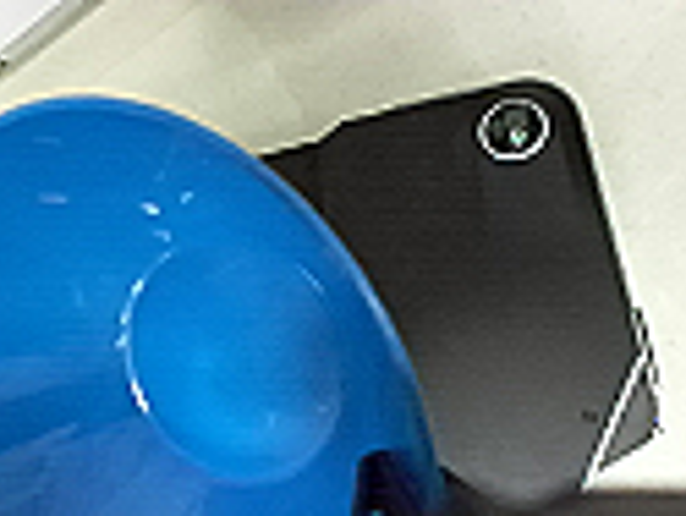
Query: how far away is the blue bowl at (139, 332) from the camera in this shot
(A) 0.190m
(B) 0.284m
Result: A
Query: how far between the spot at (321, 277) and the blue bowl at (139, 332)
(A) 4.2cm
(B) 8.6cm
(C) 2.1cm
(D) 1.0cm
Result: B
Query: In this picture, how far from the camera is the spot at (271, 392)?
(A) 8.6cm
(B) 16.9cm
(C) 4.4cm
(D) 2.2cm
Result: B
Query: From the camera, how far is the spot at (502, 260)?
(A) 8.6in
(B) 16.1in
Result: B
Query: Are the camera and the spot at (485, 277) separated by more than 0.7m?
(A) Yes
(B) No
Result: B
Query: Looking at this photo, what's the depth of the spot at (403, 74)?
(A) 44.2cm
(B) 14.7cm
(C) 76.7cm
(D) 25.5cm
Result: C
